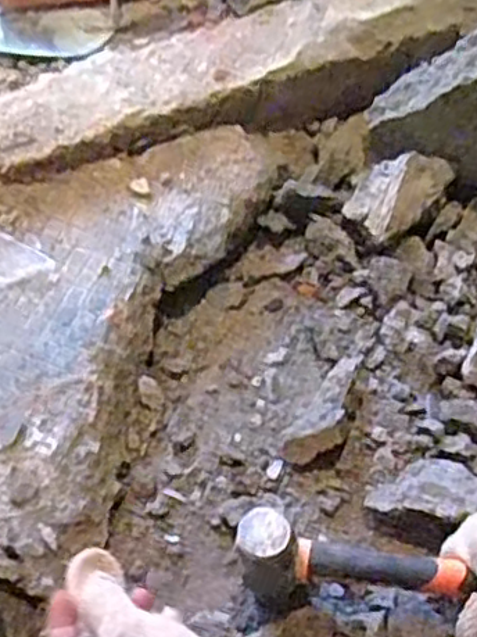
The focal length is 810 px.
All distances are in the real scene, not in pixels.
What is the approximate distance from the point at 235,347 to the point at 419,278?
0.582 feet

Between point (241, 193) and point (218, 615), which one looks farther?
point (241, 193)

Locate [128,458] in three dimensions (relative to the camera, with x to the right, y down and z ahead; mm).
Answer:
(-91, 118, 687)

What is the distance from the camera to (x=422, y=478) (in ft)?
2.040

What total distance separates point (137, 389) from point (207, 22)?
39.4cm

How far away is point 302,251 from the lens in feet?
2.512

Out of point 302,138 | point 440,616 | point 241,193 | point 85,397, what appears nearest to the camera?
point 440,616

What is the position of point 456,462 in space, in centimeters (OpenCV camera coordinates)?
(17.6, 11.6, 63.6)

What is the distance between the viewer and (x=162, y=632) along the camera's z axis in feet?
1.544

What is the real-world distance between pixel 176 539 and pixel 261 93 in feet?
1.385

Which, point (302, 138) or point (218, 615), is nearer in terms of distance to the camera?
point (218, 615)

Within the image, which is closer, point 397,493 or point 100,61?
point 397,493

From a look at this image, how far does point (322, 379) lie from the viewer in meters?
0.704

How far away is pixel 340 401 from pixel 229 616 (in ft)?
0.626

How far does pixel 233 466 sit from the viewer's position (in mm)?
674

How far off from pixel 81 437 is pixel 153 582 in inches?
4.99

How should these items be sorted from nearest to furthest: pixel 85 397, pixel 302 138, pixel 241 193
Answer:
1. pixel 85 397
2. pixel 241 193
3. pixel 302 138

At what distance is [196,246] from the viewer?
0.733 meters

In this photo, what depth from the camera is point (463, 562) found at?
54.4 cm

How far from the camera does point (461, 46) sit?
71.2 centimetres

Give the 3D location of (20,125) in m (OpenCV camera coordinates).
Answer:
(-0.195, -0.172, 0.769)

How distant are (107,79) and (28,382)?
1.004 feet

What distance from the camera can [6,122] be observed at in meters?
0.775
